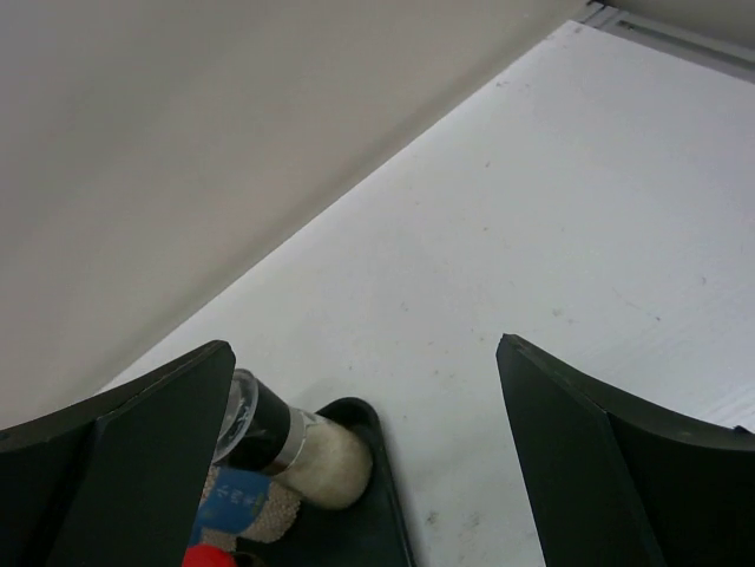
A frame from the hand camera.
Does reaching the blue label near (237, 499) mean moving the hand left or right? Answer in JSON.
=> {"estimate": "left"}
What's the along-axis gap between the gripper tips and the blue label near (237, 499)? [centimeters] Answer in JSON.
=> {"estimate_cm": 1.7}
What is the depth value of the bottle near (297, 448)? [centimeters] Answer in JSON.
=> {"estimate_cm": 30.8}
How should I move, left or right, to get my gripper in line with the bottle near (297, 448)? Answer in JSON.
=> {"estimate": "left"}
